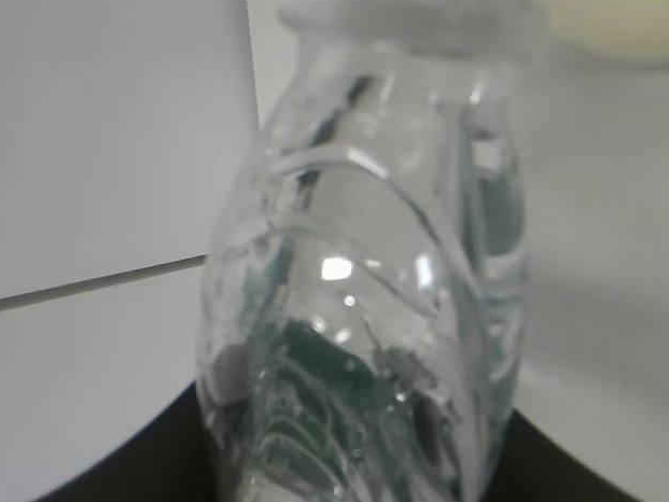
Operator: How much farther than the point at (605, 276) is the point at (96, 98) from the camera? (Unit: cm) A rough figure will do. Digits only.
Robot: 13
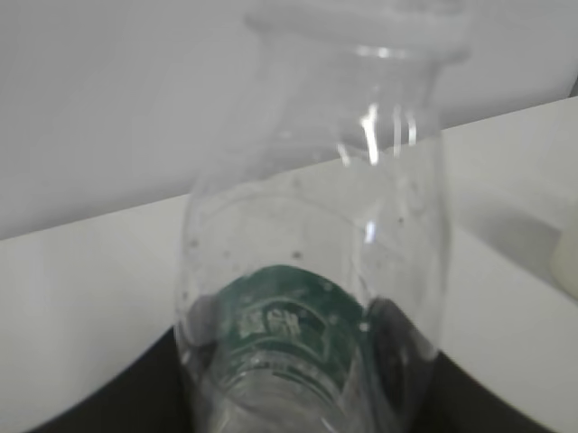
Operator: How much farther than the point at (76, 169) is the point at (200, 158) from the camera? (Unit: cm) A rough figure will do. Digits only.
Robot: 5
